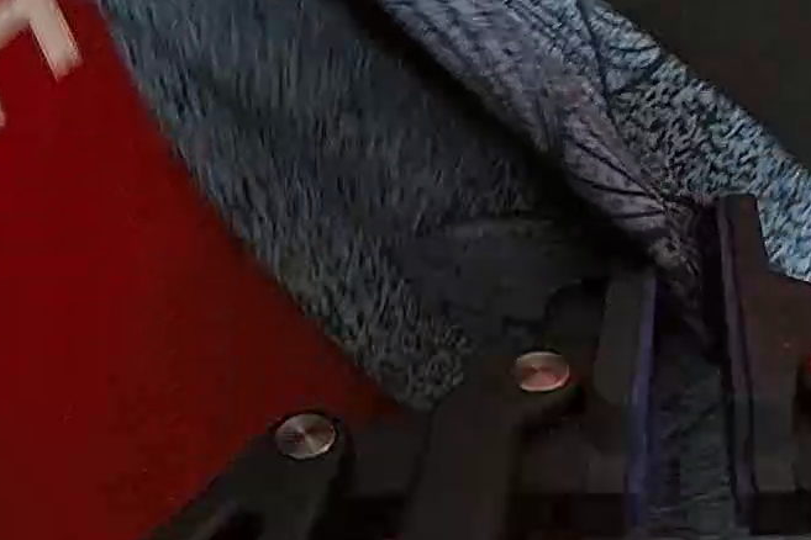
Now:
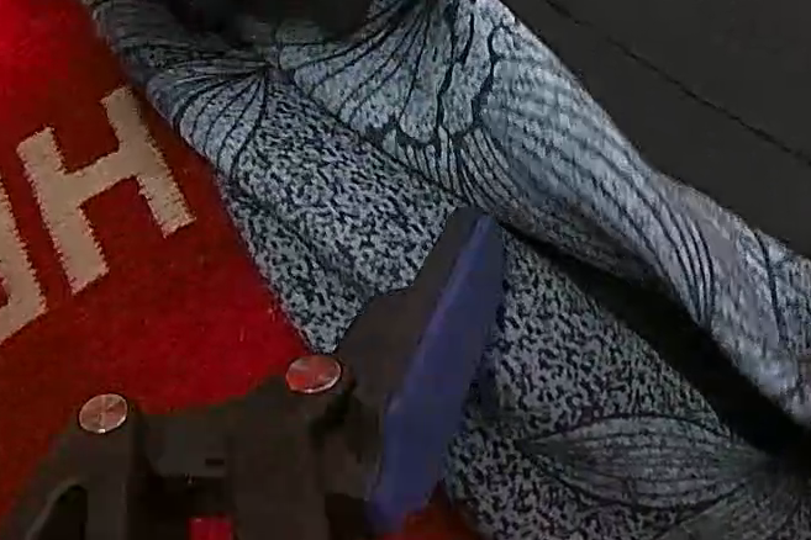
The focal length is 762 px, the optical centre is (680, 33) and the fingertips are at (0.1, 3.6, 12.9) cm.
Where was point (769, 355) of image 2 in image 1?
[633, 187]
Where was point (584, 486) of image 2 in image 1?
[449, 294]
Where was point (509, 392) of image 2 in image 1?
[370, 191]
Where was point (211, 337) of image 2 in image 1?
[101, 174]
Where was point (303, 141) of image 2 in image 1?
out of view
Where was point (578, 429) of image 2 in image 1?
[440, 232]
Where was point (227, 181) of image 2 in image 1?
[108, 8]
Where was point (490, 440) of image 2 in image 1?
[357, 251]
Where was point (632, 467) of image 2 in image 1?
[494, 275]
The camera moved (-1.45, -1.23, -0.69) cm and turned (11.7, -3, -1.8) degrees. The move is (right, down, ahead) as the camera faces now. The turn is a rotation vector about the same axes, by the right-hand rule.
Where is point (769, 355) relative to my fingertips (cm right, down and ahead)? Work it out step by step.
Match in image 1: (633, 187)
Lens distortion: too large to triangulate
Estimated depth ≈ 12.3 cm
Right of the camera ≈ 1.5 cm
Down from the camera ≈ 5.6 cm
Offset = (right, down, depth) - fingertips = (1.5, 5.6, 12.3) - (0.1, 3.6, 12.9) = (1.4, 2.0, -0.6) cm
If I closed now, would that point be between the fingertips? maybe
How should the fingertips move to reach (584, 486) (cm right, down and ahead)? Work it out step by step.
Match in image 1: (449, 294)
Lens distortion: noticeable, but triangulation still works here
Without the rotation = (449, 294) rotated by (-11.7, 3, 1.8) degrees = (461, 470)
Disparity in x = 461 - 584 = -123 px
Pixels from centre = 461 - 680 = -219 px
Depth = (focal length × move right - pixels from centre × move ahead) / disparity = (762 × (-1.45) - (-219) × (-0.69)) / (-123) = (-1104.9 - 151.11) / (-123) = -1256.01 / (-123) = 10.2 cm
Right of the camera ≈ -1.5 cm
Down from the camera ≈ 7.0 cm
Offset = (right, down, depth) - fingertips = (-1.5, 7.0, 10.2) - (0.1, 3.6, 12.9) = (-1.6, 3.4, -2.7) cm
If I closed now, would that point be between the fingertips? no
